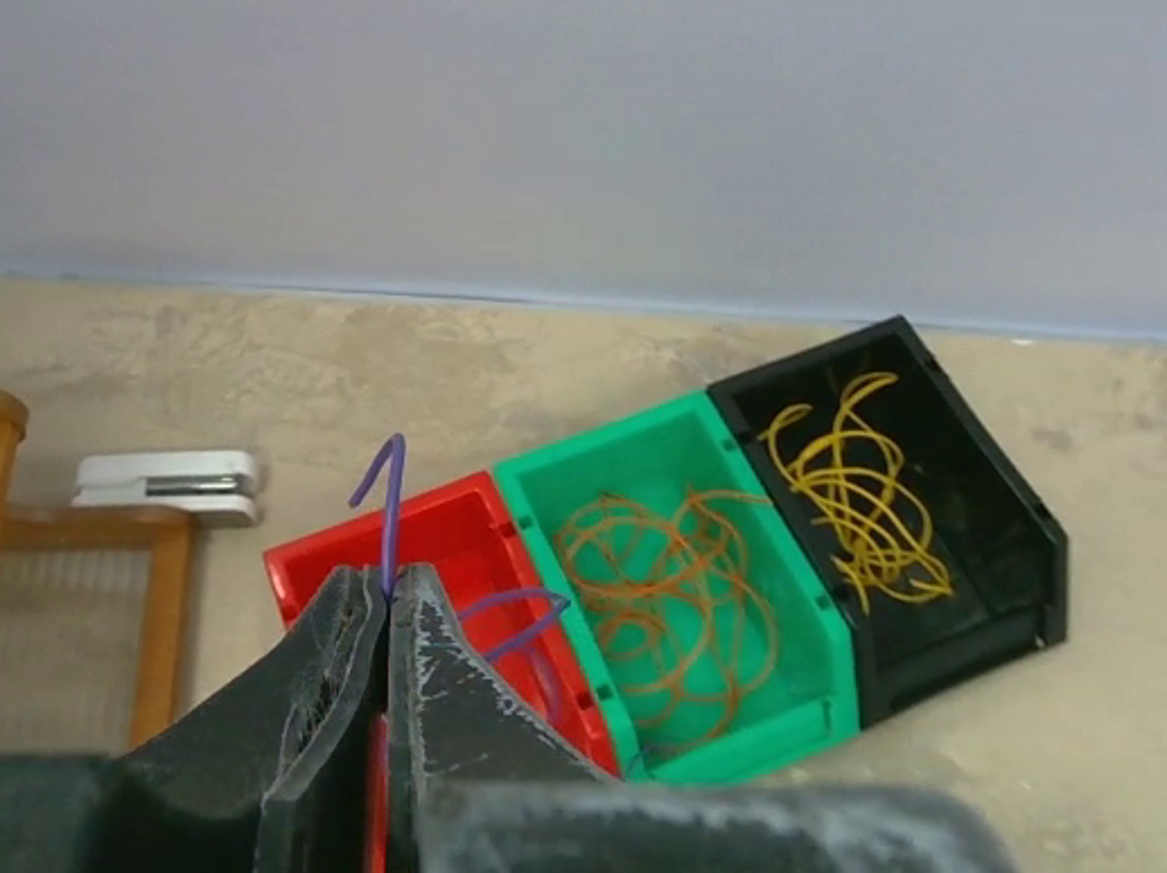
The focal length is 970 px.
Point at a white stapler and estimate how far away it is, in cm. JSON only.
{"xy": [204, 481], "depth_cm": 55.3}
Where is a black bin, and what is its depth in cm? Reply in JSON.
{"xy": [928, 644], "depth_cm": 50.0}
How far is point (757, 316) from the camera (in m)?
0.622
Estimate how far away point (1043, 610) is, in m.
0.477
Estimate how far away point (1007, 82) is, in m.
0.449
